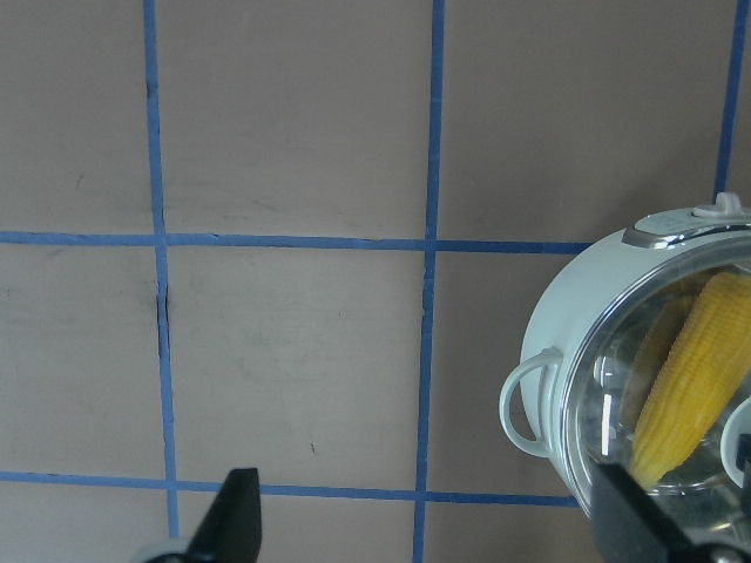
Give the horizontal offset in the image from the fingertips to the lid at column 658, row 389. (in cm) Leave out the unit. Use signs: + is right. Answer: 20.0
From the wrist camera, does the corn at column 708, row 363 show up left or right of the gripper? Answer: right
Estimate the distance from the camera to the lid at column 658, row 389. (in cm) Leave out the unit. Answer: 41.2
If we only count the gripper's forward direction, how far is the corn at column 708, row 363 from the fingertips? (in cm) Leave out the unit. Answer: 22.4
